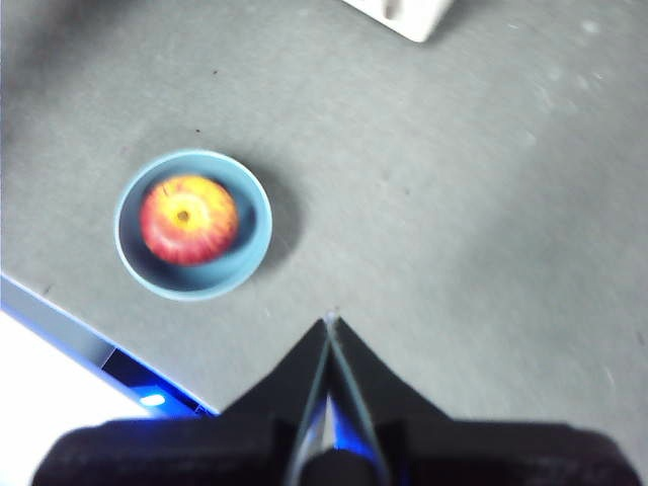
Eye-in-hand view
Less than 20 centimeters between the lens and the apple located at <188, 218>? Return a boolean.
False
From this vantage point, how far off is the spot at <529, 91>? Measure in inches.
Approximately 17.4 inches
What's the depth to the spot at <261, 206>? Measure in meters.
Approximately 0.378 meters
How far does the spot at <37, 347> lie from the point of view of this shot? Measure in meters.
Approximately 0.397 meters
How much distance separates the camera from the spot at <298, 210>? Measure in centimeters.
Approximately 42.0 centimeters
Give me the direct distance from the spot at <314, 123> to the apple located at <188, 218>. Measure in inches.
Approximately 6.1 inches
